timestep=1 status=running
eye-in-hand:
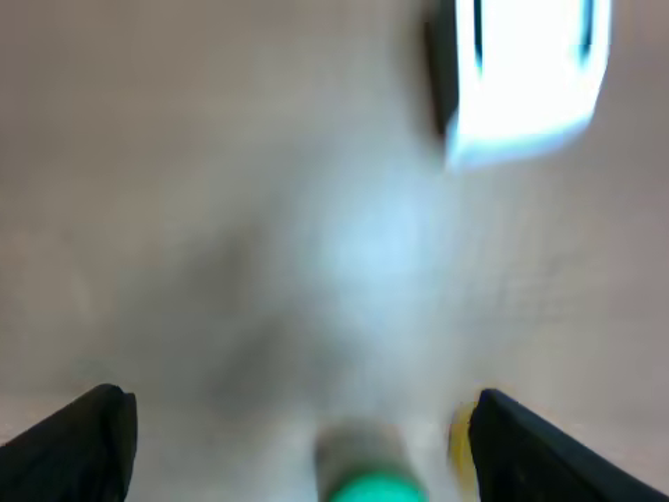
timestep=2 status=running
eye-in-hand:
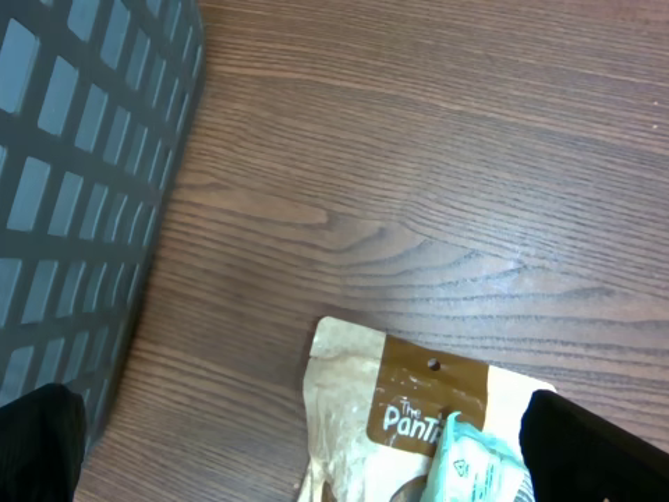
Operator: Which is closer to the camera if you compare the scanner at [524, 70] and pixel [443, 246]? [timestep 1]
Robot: The scanner at [524, 70]
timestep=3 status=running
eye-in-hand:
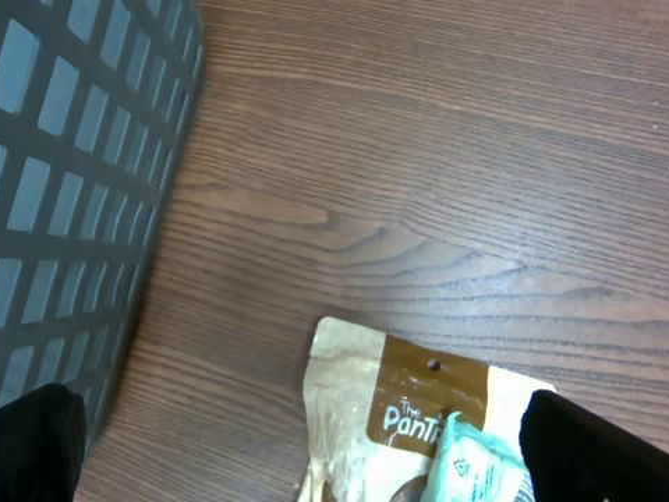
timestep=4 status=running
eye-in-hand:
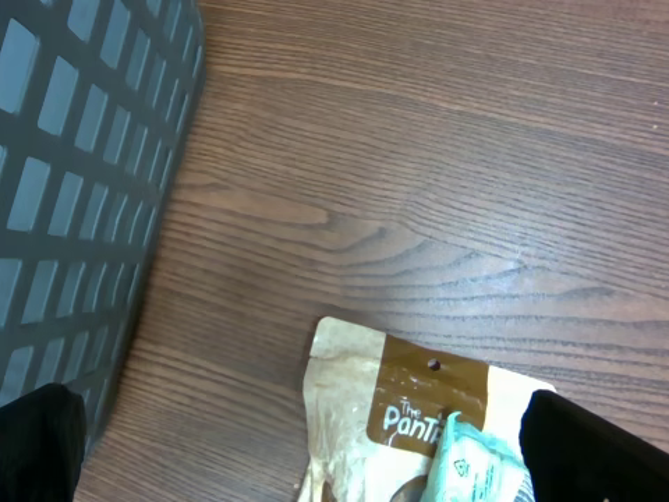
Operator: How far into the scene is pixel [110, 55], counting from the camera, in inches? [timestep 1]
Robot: 12.6 inches
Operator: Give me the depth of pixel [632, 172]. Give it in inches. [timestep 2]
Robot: 11.9 inches
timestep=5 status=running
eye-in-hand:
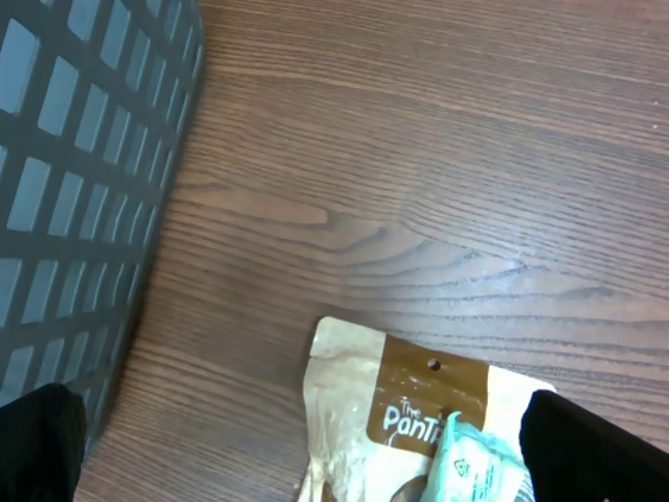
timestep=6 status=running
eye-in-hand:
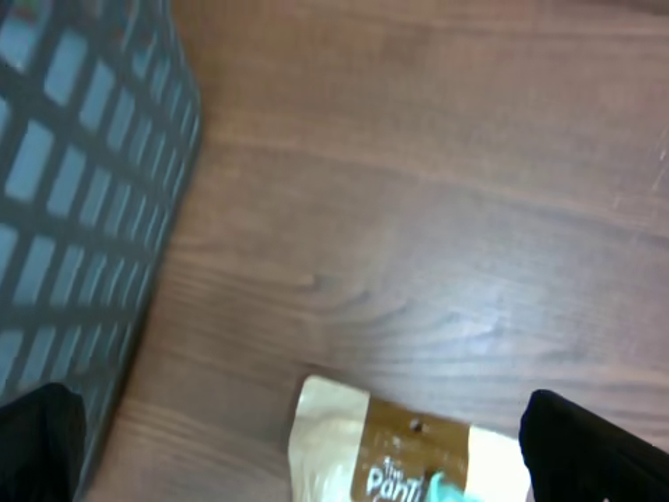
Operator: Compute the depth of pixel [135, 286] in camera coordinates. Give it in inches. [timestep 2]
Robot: 10.9 inches
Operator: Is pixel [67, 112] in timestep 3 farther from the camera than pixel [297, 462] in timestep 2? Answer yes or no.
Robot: No
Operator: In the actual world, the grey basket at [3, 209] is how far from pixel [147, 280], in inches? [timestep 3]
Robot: 7.1 inches
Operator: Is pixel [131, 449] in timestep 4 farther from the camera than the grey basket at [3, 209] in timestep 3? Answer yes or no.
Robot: Yes
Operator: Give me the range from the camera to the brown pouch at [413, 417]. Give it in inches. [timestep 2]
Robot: 10.5 inches
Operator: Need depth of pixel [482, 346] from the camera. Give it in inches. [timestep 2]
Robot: 11.8 inches
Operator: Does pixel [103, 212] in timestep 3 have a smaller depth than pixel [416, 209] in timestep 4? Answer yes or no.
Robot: Yes
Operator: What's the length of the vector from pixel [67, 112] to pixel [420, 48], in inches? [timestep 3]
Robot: 9.4 inches
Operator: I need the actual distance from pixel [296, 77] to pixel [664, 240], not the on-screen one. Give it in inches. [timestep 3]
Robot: 10.3 inches
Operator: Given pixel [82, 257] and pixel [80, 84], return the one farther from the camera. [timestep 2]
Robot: Pixel [82, 257]
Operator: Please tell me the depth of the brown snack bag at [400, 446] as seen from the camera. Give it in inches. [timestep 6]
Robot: 11.3 inches
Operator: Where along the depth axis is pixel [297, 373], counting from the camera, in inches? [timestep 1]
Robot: 12.9 inches
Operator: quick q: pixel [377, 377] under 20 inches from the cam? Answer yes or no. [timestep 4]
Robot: Yes
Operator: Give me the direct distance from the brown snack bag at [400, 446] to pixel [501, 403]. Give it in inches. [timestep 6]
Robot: 2.9 inches
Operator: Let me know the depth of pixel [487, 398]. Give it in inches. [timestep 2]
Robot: 11.2 inches
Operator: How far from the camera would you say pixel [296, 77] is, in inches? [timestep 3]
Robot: 12.5 inches
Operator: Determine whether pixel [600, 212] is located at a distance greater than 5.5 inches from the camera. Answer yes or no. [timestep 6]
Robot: Yes
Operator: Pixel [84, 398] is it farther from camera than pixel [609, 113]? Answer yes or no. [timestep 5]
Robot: No
